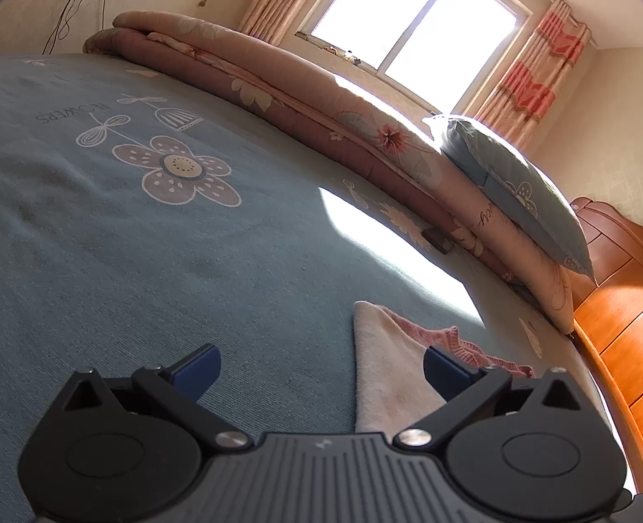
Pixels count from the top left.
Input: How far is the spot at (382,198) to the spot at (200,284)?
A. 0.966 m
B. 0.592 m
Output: B
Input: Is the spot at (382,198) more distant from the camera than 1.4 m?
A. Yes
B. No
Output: B
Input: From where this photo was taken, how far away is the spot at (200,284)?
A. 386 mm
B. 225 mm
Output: B
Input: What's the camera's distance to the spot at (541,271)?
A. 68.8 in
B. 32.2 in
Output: B
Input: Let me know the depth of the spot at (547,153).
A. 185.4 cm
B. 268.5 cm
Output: A
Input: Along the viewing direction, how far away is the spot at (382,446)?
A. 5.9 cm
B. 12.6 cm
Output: A
